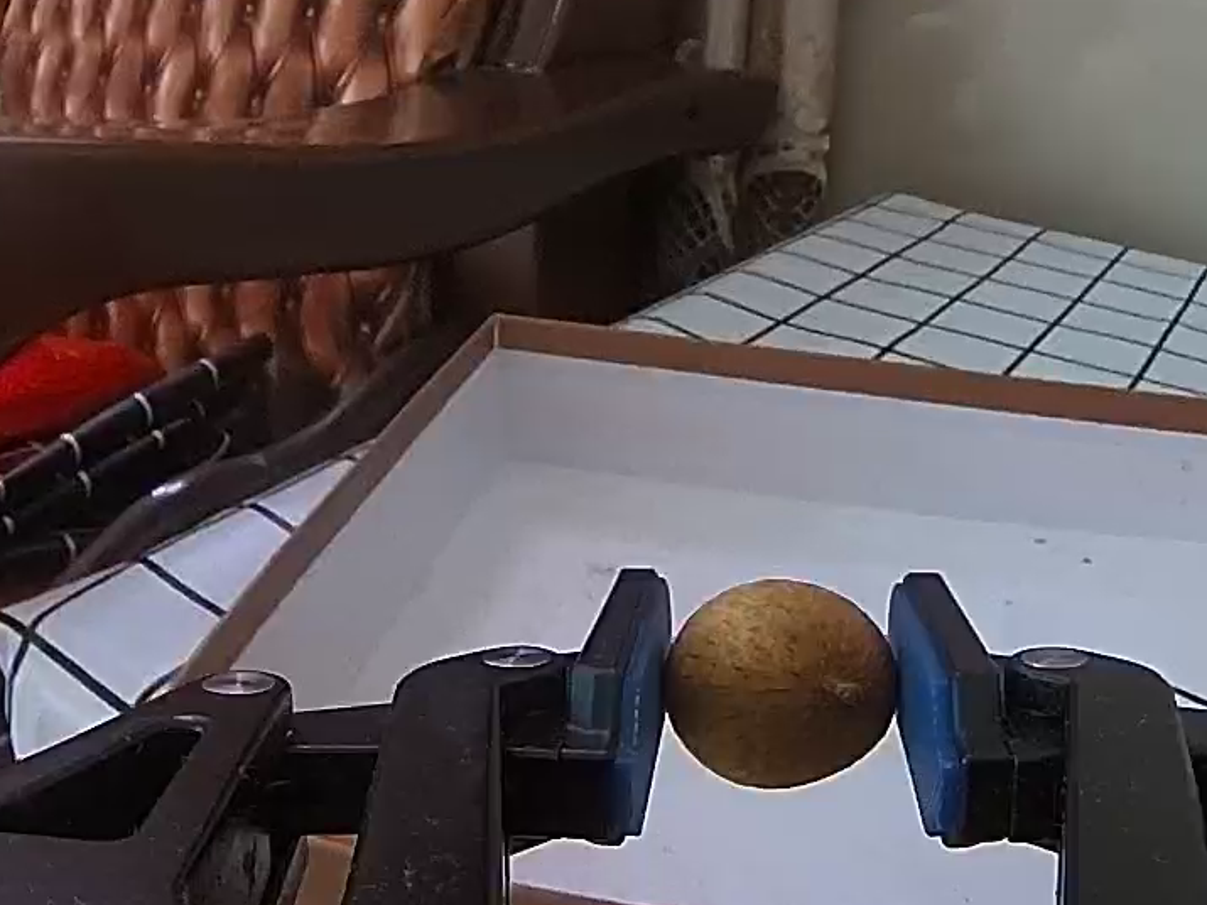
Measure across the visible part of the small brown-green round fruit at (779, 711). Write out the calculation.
Real size ~ 2.3 cm
Endpoints: (779, 579), (779, 787)
Size in the image = 787 - 579 = 208 px
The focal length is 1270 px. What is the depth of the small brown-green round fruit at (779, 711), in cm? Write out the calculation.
Depth = focal length * real size / size in the image = 1270 * 2.3 / 208 = 14.0 cm
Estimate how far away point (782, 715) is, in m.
0.13
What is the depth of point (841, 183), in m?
0.79
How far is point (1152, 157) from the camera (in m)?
0.69
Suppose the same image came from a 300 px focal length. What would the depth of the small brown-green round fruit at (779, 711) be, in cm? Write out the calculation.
Depth = focal length * real size / size in the image = 300 * 2.3 / 208 = 3.3 cm
